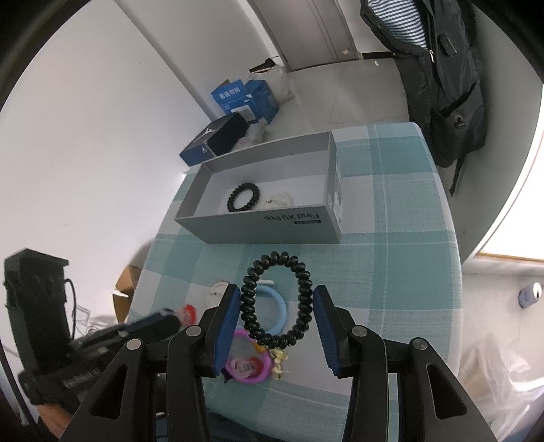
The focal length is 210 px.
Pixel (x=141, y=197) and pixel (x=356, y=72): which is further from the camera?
pixel (x=356, y=72)
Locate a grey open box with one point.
(x=265, y=221)
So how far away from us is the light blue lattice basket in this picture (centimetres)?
not found
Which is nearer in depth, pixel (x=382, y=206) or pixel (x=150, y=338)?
pixel (x=150, y=338)
